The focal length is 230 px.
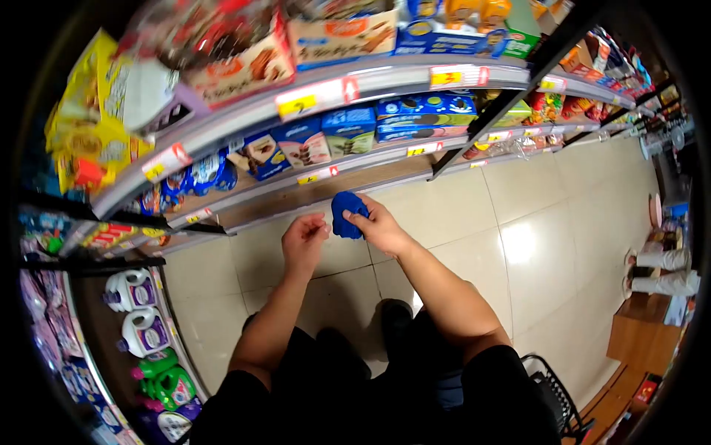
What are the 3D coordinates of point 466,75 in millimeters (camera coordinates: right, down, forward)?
(142, -192, 235)

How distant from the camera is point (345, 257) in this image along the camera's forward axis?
897 millimetres

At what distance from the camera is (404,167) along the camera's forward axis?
0.790 meters

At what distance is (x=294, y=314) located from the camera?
432 mm

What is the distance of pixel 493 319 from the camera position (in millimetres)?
332

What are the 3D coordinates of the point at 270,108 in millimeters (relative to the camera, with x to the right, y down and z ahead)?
(-104, -127, 225)

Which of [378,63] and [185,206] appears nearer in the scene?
[378,63]

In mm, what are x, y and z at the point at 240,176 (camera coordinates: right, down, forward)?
(-286, -99, 479)

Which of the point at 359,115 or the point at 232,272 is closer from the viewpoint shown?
the point at 359,115

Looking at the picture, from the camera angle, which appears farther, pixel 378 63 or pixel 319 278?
pixel 319 278

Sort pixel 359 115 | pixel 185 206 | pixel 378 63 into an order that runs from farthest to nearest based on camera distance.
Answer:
pixel 185 206
pixel 359 115
pixel 378 63

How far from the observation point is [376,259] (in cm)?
89.3

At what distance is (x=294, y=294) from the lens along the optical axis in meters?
0.420

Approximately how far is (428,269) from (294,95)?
13.54 inches

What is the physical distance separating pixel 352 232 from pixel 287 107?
0.937ft

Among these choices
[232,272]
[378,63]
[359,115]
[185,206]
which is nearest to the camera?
[378,63]

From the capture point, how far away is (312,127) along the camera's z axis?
0.349 meters

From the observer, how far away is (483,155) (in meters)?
0.800

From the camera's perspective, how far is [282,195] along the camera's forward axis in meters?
0.784

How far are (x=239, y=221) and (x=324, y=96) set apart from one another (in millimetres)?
750

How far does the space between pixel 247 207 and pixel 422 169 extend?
68.4 centimetres

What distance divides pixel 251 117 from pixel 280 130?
4.94 inches

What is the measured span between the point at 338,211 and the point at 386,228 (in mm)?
107
